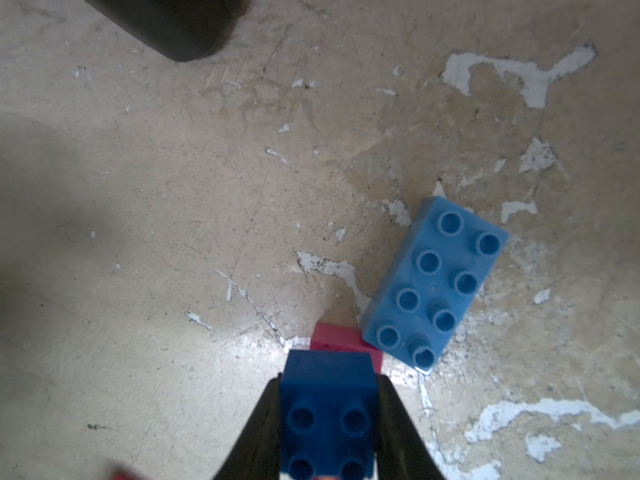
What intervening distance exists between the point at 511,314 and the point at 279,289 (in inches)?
4.36

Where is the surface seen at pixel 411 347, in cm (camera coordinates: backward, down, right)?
(-11.1, 4.1, 3.8)

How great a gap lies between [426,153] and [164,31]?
0.12 metres

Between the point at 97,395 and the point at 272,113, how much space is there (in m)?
0.17

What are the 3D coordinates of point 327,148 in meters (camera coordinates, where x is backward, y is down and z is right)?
(-0.127, -0.040, 0.004)

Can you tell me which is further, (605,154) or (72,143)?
(72,143)

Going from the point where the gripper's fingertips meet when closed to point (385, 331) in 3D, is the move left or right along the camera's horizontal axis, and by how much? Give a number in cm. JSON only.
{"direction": "right", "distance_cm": 2.5}

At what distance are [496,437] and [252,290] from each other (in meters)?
0.14

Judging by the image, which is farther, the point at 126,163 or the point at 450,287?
the point at 126,163

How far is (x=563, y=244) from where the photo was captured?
119 mm

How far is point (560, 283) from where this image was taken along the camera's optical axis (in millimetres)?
121

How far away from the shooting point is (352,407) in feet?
0.26

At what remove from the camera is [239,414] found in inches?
5.70

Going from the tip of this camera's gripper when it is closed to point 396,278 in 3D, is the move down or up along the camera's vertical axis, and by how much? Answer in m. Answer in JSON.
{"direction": "up", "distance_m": 0.035}

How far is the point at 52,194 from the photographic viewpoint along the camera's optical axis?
0.479ft

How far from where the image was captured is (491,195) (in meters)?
0.12

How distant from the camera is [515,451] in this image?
0.13m

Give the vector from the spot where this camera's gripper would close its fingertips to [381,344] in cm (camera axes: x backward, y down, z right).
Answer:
(-1.4, -1.1, 2.3)

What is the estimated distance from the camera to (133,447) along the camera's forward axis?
0.15m

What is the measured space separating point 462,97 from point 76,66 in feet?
0.62

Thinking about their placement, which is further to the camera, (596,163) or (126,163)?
(126,163)

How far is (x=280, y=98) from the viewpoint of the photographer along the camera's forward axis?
12.8 centimetres

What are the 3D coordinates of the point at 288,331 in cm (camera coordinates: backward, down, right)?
(-13.8, 4.3, -1.6)

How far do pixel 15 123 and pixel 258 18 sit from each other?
0.14m

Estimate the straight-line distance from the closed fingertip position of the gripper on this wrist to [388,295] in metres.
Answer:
0.04
